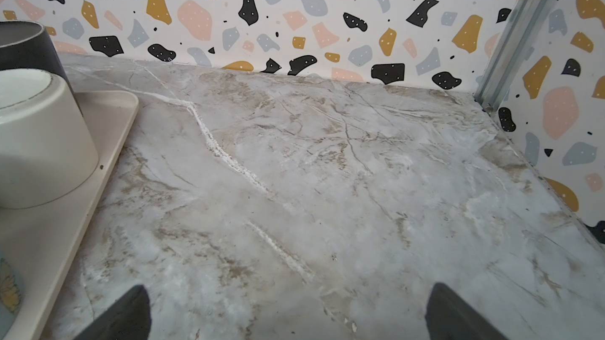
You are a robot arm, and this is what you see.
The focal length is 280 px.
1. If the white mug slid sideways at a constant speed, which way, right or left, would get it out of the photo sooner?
Left.
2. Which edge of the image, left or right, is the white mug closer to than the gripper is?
Left.
